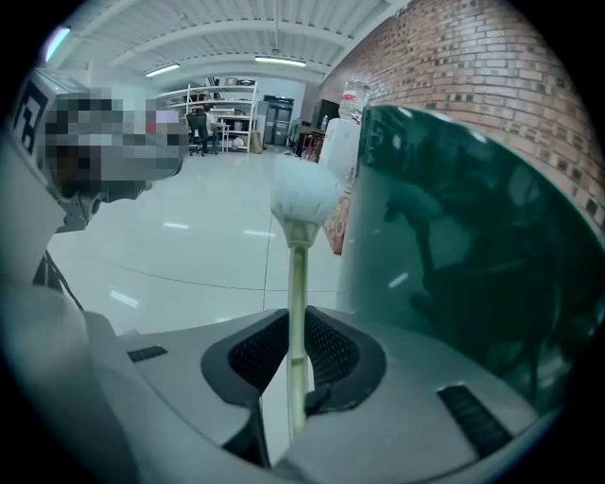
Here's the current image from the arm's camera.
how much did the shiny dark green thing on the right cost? i can't tell its price from a photo.
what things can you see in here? there's a brush, a gripper, a shiny green object, a brick wall, a water bottle on a stand, white shelves, ceiling lights and a glossy floor.
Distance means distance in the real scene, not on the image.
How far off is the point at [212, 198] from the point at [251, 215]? 48.2 centimetres
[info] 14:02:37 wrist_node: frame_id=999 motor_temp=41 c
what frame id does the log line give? it's 999
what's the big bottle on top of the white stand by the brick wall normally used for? it's normally used for holding drinking water for a dispenser.
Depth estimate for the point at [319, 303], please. 58.0 centimetres
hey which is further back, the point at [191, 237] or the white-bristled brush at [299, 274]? The point at [191, 237]
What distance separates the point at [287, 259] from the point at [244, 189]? 105.5 centimetres
